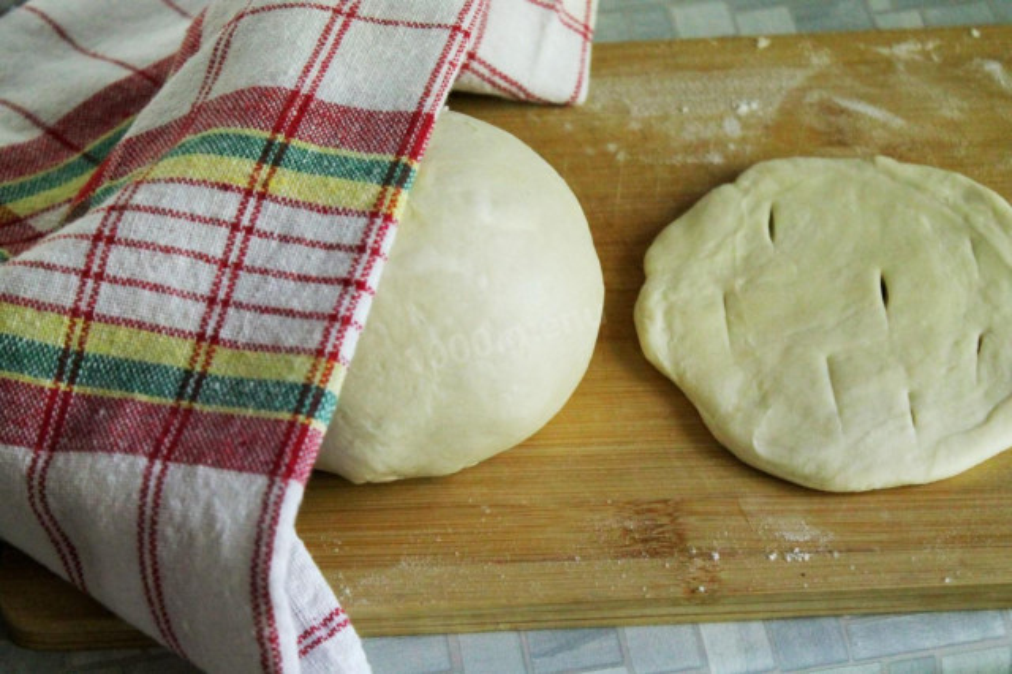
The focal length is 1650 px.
Not the length, the width: how wide is the flat round dough at (838, 320)? Give it in mm.
About 152mm.
Give the true size of the round ball of dough at (468, 314) along its longest axis. Give it in mm.
About 133mm.
Give the 3D distance separating the round ball of dough at (468, 314) and the flat round dough at (838, 320). Give it in mm.
About 159mm.
